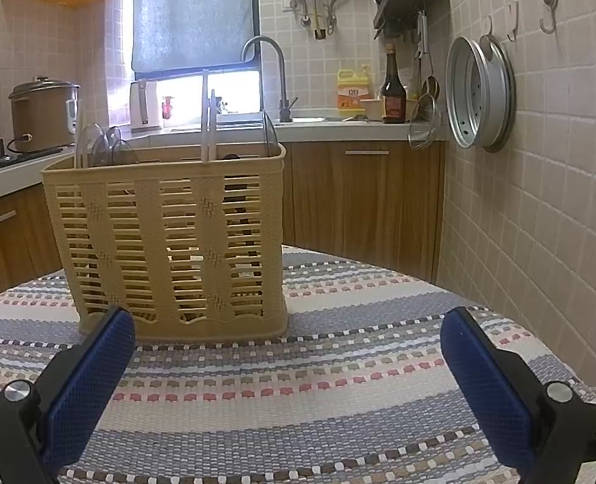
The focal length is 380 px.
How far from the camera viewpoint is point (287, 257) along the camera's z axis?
44.6 centimetres

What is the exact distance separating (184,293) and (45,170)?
0.148 m

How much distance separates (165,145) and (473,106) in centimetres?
100.2

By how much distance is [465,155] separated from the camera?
969 mm

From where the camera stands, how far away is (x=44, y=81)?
99.2cm

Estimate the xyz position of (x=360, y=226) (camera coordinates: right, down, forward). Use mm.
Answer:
(217, -53, 1293)

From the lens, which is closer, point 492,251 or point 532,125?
point 532,125

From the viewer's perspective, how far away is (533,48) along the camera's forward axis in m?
0.508

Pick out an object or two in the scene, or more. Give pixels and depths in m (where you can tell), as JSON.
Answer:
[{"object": "tan slatted plastic utensil basket", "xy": [170, 241], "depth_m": 0.259}, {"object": "hanging metal steamer tray", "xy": [480, 100]}, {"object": "striped woven cloth", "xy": [293, 424], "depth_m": 0.218}]

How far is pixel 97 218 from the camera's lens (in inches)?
9.80

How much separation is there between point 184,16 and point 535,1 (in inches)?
65.50

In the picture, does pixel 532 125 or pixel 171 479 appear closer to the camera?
pixel 171 479

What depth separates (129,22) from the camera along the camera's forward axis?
1579 millimetres

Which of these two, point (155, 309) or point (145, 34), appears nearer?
point (155, 309)

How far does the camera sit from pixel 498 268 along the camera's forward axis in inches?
30.49

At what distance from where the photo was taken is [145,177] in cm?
23.9

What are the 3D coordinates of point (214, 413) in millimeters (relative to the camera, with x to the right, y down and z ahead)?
(-53, 113, 224)

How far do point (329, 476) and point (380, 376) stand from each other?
9.4 cm
